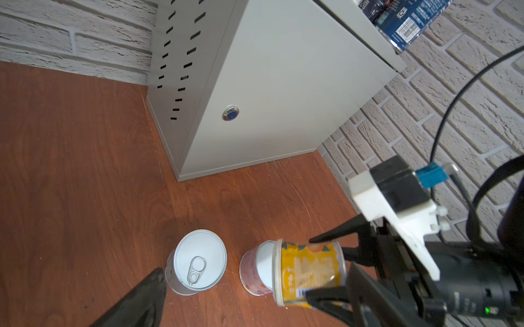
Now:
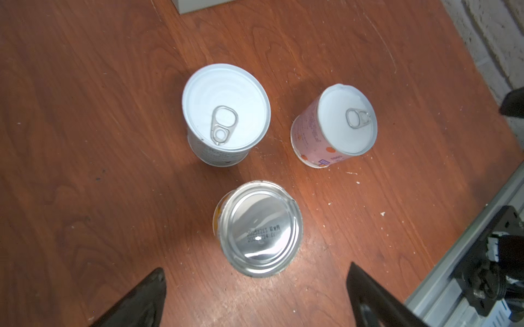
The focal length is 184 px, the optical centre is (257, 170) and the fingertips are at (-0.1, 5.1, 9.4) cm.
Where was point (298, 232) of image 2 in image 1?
out of view
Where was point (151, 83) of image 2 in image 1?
[148, 227]
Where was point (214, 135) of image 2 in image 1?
[189, 278]
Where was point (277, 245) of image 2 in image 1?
out of view
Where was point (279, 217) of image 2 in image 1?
out of view
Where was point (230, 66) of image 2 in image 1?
[205, 230]
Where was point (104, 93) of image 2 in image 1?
[113, 235]
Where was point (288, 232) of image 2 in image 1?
out of view
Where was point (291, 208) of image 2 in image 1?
out of view
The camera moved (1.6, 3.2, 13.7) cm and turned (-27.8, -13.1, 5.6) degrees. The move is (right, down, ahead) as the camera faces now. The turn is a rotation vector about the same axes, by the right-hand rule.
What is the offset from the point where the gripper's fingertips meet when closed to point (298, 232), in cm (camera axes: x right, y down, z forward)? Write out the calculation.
Same point in image 1: out of view, so can't triangulate
Depth ≈ 14.4 cm
Right of the camera ≈ 3.3 cm
Down from the camera ≈ 4.5 cm
Offset = (right, down, depth) - fingertips = (3.3, 4.5, 14.4) - (-0.1, 5.1, 9.4) = (3.4, -0.6, 5.0) cm
Is that point where the fingertips would close? no
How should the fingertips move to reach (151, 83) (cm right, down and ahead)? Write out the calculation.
Same point in image 1: (148, 227)
Lens distortion: small, but non-square pixels can throw off triangulation
Depth ≈ 20.4 cm
Right of the camera ≈ -11.7 cm
Down from the camera ≈ -9.1 cm
Offset = (right, down, depth) - fingertips = (-11.7, -9.1, 20.4) - (-0.1, 5.1, 9.4) = (-11.6, -14.2, 11.0) cm
Is that point where the fingertips would close? no
